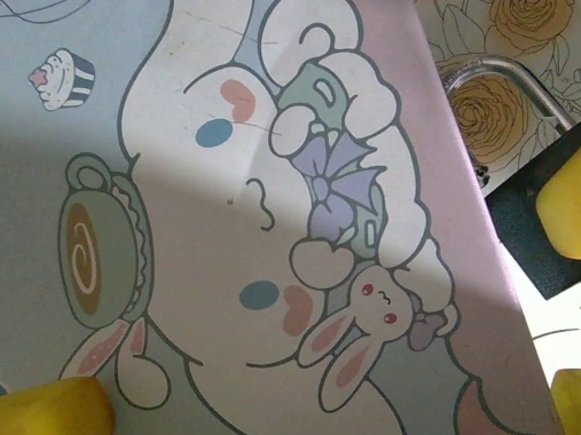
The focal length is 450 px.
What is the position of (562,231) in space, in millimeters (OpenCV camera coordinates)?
(57, 3, 91)

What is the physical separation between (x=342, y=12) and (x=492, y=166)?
0.088 m

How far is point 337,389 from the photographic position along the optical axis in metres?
0.078

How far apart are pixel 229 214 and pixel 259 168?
0.011 m

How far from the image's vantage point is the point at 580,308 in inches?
5.40

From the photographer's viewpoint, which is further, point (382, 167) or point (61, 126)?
point (61, 126)

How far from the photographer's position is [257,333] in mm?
83

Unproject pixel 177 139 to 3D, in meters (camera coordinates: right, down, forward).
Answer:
(-0.023, -0.016, 0.093)

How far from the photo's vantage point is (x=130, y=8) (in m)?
0.103

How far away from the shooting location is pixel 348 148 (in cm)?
8.4

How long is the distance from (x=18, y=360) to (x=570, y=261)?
12.3 cm

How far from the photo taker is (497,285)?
0.244 ft

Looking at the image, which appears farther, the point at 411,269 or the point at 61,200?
the point at 61,200

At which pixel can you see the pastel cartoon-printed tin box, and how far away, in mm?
(232, 221), 87 mm

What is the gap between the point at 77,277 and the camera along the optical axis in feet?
0.322

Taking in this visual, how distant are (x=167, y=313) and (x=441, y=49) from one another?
0.130 m

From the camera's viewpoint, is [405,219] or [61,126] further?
[61,126]

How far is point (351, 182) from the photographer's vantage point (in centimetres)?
8.3
